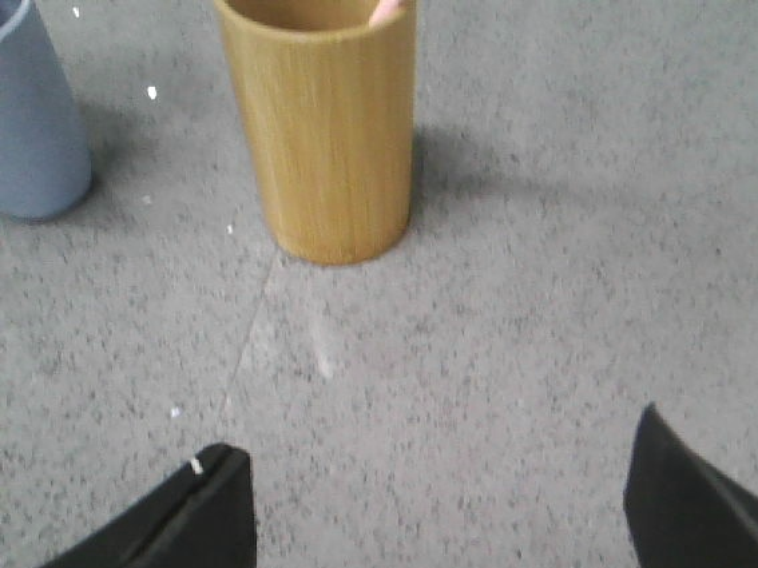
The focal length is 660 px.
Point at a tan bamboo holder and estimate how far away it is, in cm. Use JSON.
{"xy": [322, 79], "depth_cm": 25.4}
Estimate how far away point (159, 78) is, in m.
0.433
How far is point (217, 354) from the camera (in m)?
0.315
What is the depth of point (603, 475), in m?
0.286
